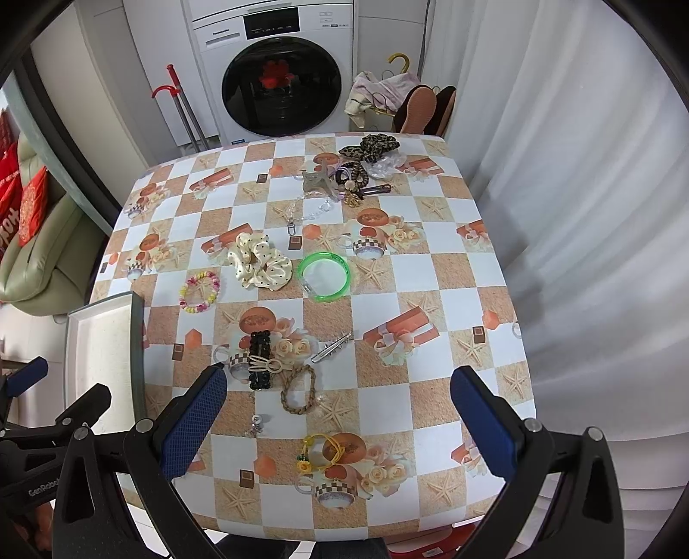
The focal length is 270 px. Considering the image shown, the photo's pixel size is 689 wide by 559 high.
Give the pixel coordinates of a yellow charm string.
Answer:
(321, 449)

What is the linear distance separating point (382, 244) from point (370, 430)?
0.896 ft

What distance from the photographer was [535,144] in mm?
371

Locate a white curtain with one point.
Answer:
(581,172)

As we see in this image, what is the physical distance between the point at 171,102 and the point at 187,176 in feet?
2.43

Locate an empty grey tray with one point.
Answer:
(101, 361)

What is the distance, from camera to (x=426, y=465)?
0.890 feet

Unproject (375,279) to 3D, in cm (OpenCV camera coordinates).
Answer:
(5.4, -2.0, 38.2)

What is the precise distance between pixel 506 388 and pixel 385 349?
193 mm

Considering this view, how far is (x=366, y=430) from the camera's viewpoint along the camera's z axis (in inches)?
11.68

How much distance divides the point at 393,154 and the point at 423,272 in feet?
0.86

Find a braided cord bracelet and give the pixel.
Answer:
(298,390)

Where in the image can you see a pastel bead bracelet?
[199, 290]

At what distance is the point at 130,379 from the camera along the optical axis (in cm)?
28.0

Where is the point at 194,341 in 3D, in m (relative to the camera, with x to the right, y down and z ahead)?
(-0.209, 0.070, 0.344)

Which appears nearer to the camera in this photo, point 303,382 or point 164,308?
point 303,382

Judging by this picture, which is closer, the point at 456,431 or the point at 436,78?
the point at 456,431

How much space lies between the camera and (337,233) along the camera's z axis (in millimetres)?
415

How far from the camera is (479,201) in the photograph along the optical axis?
2.087ft

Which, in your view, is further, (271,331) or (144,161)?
(144,161)

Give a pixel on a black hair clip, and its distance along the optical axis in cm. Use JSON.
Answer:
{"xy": [259, 359], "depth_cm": 31.8}

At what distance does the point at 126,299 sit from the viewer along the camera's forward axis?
350 mm

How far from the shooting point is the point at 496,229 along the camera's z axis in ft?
1.96
